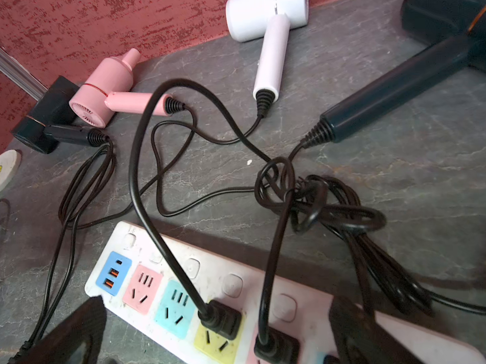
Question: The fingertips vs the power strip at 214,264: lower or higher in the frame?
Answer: Lower.

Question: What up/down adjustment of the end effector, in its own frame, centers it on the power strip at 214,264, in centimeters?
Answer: 6 centimeters down.

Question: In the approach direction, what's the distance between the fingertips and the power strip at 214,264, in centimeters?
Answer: Approximately 8 centimeters.

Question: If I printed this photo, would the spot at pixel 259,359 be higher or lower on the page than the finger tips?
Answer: Lower.

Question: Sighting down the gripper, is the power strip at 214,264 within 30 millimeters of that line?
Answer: no

